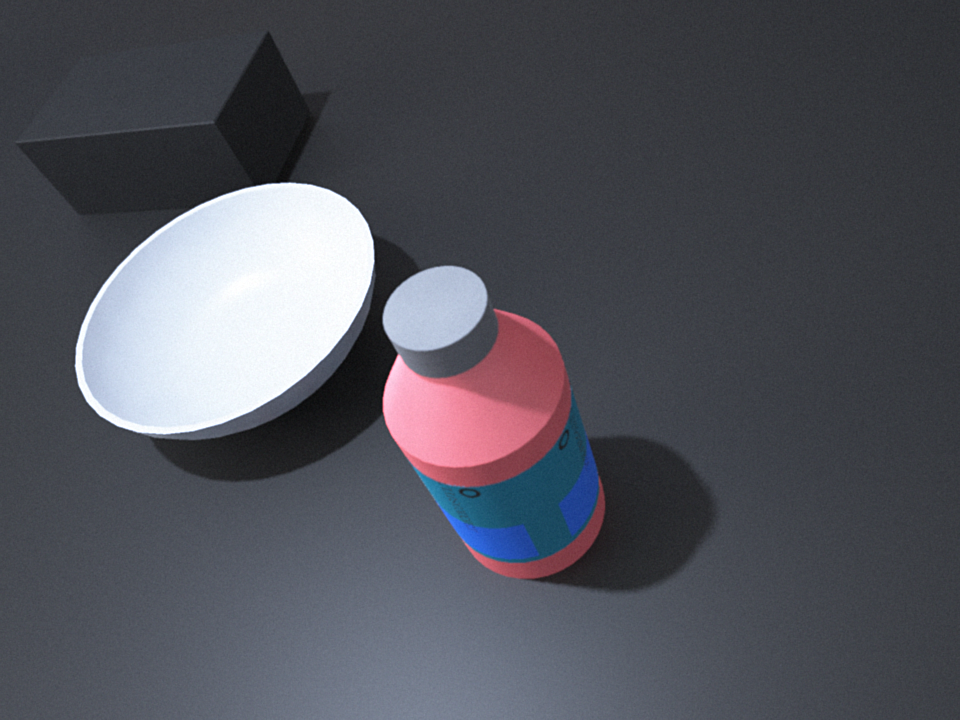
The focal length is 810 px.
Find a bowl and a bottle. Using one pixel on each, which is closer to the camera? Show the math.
Bowl: pixel (229, 313), depth ≈ 42.6 cm
Bottle: pixel (491, 425), depth ≈ 22.9 cm
Depths: 22.9 < 42.6
Closer to the camera: bottle
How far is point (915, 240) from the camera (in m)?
0.344
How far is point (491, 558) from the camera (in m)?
0.292
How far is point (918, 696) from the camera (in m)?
0.245
